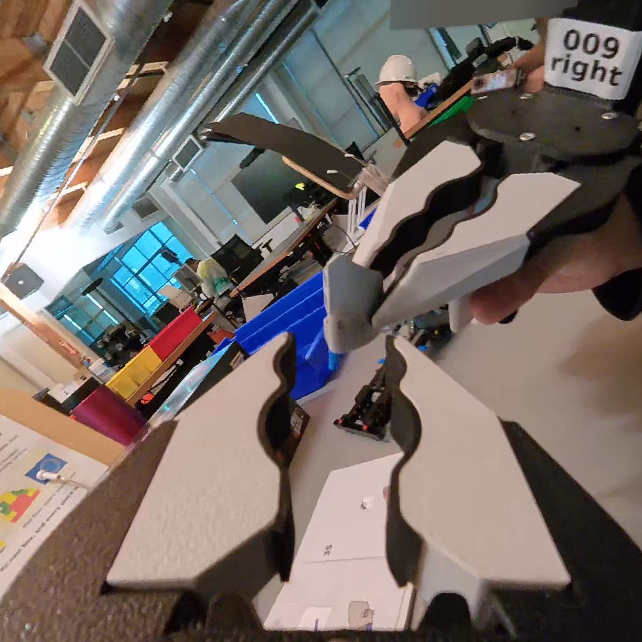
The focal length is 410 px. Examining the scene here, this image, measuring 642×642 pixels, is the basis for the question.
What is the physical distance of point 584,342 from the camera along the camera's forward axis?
311 millimetres

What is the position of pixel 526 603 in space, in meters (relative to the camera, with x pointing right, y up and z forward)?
(0.030, -0.041, 0.054)

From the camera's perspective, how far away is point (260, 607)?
1.009ft

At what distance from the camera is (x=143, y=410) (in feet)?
6.705

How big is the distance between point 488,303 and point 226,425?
0.141 metres

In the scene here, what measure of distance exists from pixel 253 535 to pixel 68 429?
0.510m

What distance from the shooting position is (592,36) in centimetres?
18.8

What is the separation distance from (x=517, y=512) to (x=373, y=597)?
230 millimetres

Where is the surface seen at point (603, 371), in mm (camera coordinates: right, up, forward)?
(195, -36, 274)

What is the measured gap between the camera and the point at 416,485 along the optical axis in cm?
7.4

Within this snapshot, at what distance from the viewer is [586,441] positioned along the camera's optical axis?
23.9 centimetres

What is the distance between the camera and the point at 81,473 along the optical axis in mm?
444

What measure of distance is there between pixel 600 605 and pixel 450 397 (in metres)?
0.053

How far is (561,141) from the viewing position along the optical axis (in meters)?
0.186

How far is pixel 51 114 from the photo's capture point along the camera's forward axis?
13.538 ft

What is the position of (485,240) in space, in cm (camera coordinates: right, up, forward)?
(6.0, 2.8, 15.4)
